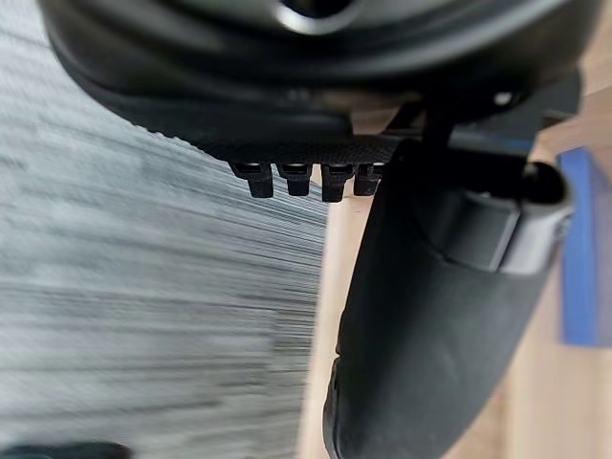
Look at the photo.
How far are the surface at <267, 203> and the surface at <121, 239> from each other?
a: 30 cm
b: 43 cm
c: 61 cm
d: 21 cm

a

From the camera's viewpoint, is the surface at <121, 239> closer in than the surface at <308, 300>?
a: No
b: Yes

b

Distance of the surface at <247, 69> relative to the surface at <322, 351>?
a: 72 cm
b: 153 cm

a

